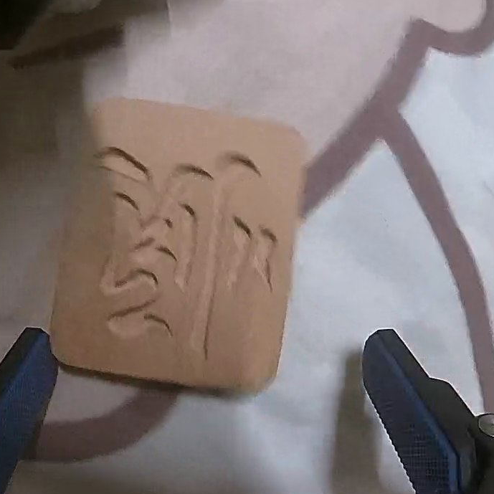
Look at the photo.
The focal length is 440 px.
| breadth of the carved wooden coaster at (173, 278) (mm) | 61 |
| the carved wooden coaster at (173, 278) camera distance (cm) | 11.3 |
